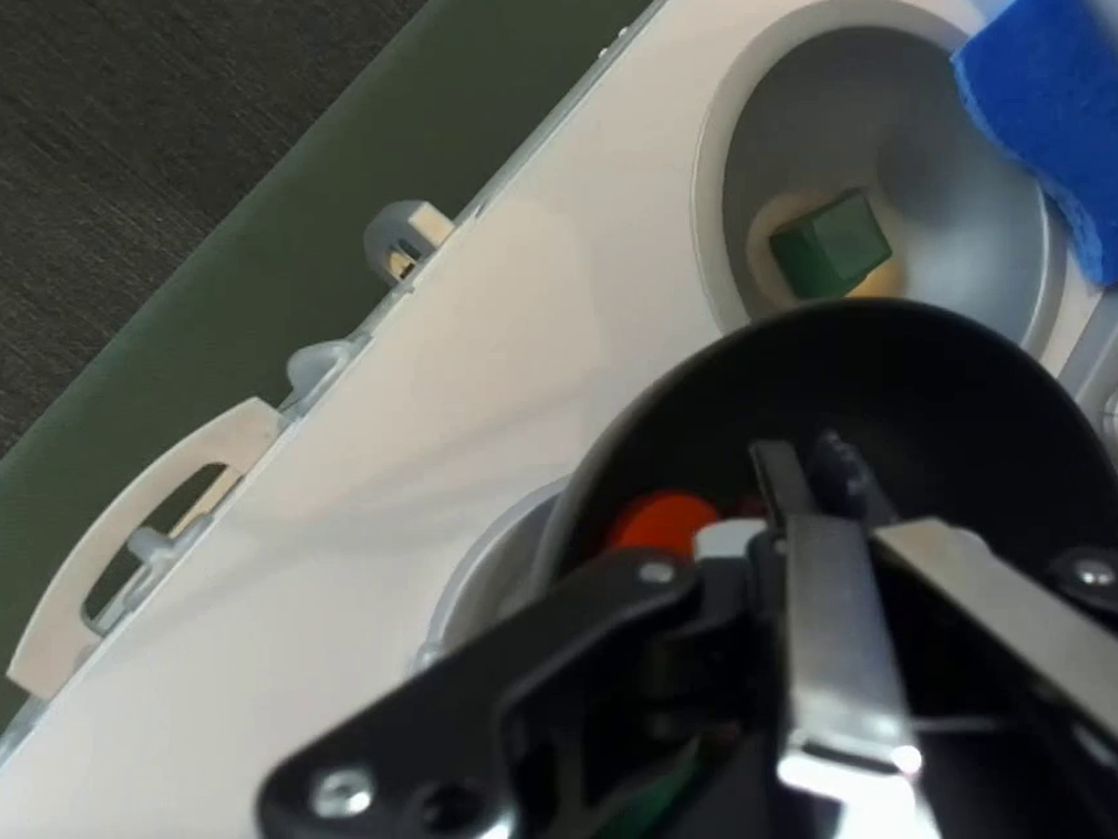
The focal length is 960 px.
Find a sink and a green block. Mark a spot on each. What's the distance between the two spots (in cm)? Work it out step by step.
Sink: pixel (957, 213), depth ≈ 39.2 cm
Green block: pixel (829, 241), depth ≈ 37.7 cm
Offset across the image ≈ 5.7 cm
Depth offset = 39.2 - 37.7 = 1.5 cm
Total distance = √(offset across the image² + depth offset²) = √(5.7² + 1.5²) = 5.9 cm
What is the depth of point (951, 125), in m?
0.373
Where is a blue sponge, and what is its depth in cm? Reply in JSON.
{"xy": [1080, 121], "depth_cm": 35.4}
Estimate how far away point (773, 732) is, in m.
0.091
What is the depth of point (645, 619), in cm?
10.8
